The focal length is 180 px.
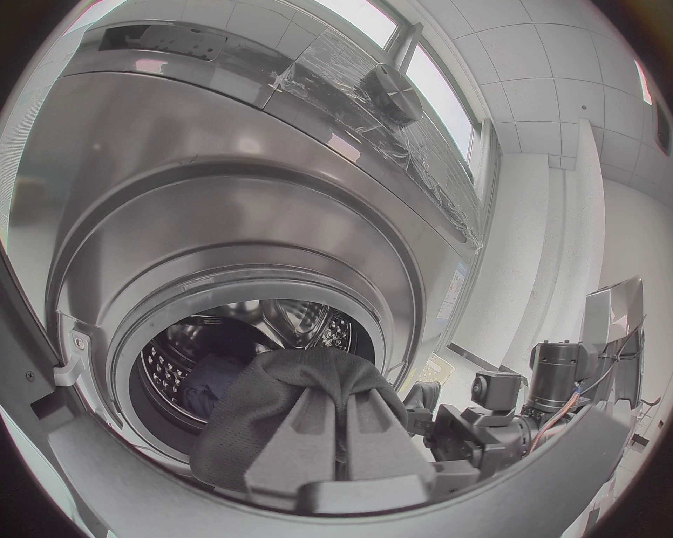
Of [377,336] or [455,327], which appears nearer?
[377,336]

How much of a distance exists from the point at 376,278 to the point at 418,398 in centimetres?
50.0

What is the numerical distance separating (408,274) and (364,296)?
0.06 meters

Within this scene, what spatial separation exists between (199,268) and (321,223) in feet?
0.29

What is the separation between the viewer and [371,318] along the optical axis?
7.38 inches

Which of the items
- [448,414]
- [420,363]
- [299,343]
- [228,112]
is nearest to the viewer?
[228,112]

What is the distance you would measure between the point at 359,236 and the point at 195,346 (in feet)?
1.57

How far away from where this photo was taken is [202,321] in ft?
1.17

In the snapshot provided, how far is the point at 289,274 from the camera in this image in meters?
0.13

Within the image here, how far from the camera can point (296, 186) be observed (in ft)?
0.37

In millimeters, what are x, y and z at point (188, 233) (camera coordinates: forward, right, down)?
(90, -89, -20)

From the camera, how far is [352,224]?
140mm

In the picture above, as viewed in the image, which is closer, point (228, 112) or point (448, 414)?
point (228, 112)

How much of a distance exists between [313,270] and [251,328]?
378mm

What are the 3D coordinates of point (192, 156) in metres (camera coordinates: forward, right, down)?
(0.074, -0.078, -0.061)

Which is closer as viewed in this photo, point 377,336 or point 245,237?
point 245,237

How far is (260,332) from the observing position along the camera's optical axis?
1.451ft

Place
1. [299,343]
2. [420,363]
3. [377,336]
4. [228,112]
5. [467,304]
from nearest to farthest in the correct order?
1. [228,112]
2. [377,336]
3. [420,363]
4. [299,343]
5. [467,304]

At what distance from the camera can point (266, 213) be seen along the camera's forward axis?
0.362 feet

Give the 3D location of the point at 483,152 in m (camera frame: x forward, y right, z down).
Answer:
(1.427, 1.587, -1.250)

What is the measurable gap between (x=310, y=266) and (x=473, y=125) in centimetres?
273.9

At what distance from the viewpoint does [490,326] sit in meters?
1.57

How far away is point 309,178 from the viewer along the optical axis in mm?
112
